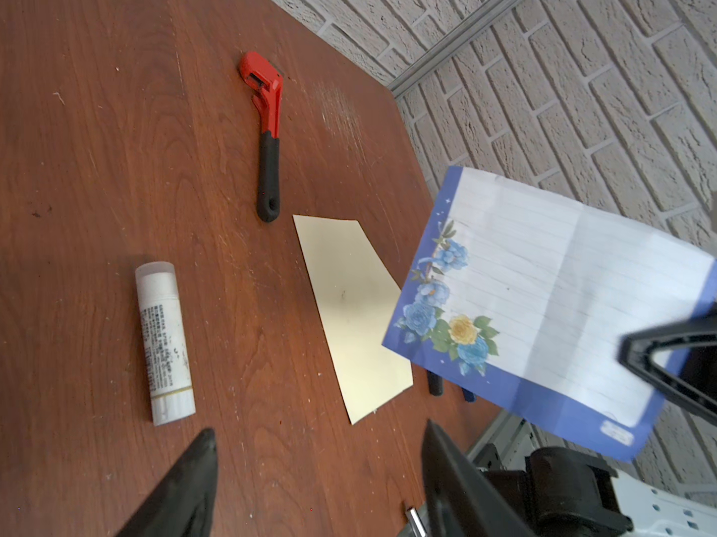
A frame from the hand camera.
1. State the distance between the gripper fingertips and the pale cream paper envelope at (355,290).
The gap from the gripper tips to the pale cream paper envelope is around 340mm.
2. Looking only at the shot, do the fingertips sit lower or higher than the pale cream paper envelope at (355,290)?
The fingertips are lower in the shot.
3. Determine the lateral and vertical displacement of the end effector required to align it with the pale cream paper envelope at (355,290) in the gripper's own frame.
The sideways and vertical offset from the gripper's axis to the pale cream paper envelope at (355,290) is 47mm right and 151mm down.
